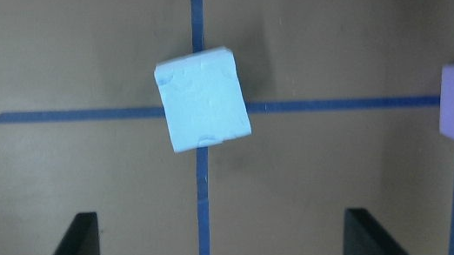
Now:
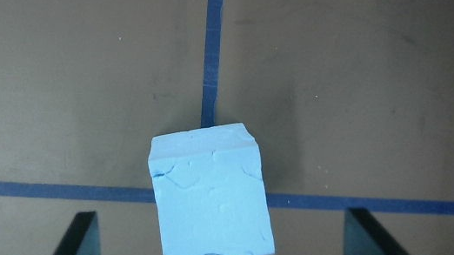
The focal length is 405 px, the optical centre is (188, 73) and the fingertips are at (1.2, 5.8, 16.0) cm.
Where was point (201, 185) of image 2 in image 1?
[194, 88]
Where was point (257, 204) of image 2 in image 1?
[236, 98]
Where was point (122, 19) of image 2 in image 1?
out of view
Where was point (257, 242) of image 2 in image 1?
[238, 125]
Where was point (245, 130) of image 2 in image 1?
[226, 50]
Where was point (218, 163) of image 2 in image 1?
[205, 71]
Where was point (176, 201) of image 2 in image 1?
[177, 101]
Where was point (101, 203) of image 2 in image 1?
[122, 120]
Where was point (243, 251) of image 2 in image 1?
[228, 132]
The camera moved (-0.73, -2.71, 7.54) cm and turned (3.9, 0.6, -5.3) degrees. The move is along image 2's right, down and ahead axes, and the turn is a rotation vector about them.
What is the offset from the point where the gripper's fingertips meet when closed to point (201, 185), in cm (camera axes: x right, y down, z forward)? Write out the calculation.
In image 1: (194, 88)
Lens distortion: small
Corrected for the turn = (194, 88) rotated by (-3.9, -0.6, 5.3) degrees = (187, 116)
Parallax in y = 116 - 185 = -69 px
Pixels from centre = 116 - 73 = 43 px
Depth = (focal length * move down - pixels from centre * move ahead) / parallax = (405 * (-2.71) - 43 * 7.54) / (-69) = (-1097.55 - 324.22) / (-69) = -1421.77 / (-69) = 20.6 cm
Right of the camera = (x - centre x) * depth / focal length = (201 - 188) * 20.6 / 405 = 0.7 cm
Down from the camera = (y - centre y) * depth / focal length = (185 - 73) * 20.6 / 405 = 5.7 cm
From the fingertips = (right, down, depth) - fingertips = (0.7, 5.7, 20.6) - (1.2, 5.8, 16.0) = (-0.5, -0.1, 4.6) cm
Would closing now pinch that exact spot? no
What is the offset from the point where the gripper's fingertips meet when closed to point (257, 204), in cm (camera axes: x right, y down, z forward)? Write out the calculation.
In image 1: (236, 98)
Lens distortion: small
Corrected for the turn = (236, 98) rotated by (-3.9, -0.6, 5.3) degrees = (228, 130)
Parallax in y = 130 - 204 = -74 px
Pixels from centre = 130 - 73 = 57 px
Depth = (focal length * move down - pixels from centre * move ahead) / parallax = (405 * (-2.71) - 57 * 7.54) / (-74) = (-1097.55 - 429.78) / (-74) = -1527.33 / (-74) = 20.6 cm
Right of the camera = (x - centre x) * depth / focal length = (257 - 188) * 20.6 / 405 = 3.5 cm
Down from the camera = (y - centre y) * depth / focal length = (204 - 73) * 20.6 / 405 = 6.7 cm
From the fingertips = (right, down, depth) - fingertips = (3.5, 6.7, 20.6) - (1.2, 5.8, 16.0) = (2.3, 0.9, 4.6) cm
Would closing now pinch that exact spot? no
